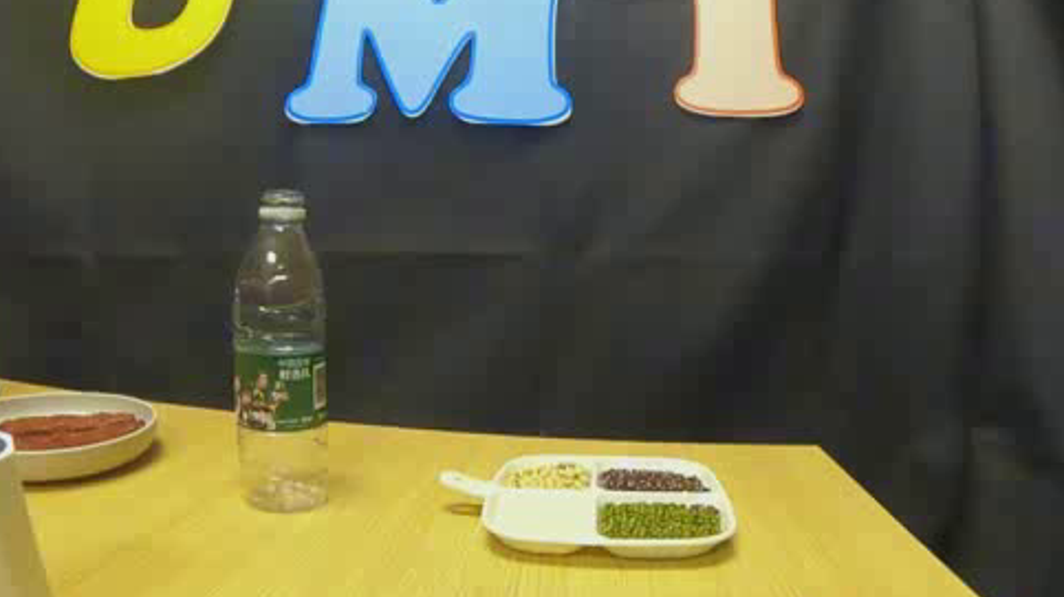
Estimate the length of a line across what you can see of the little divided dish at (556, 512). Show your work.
True size ≈ 14.3 cm
Edge pixels: (478, 503), (731, 509)
Size in the image = √((731 - 478)² + (509 - 503)²) = 253 px
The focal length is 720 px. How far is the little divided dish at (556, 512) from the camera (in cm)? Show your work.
Depth = focal length · true size / size in the image = 720 · 14.3 / 253 = 40.7 cm
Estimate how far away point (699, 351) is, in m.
0.821
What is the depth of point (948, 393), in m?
0.769
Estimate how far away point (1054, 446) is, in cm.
68.0
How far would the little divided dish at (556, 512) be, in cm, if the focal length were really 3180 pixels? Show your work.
Depth = focal length · true size / size in the image = 3180 · 14.3 / 253 = 179.7 cm
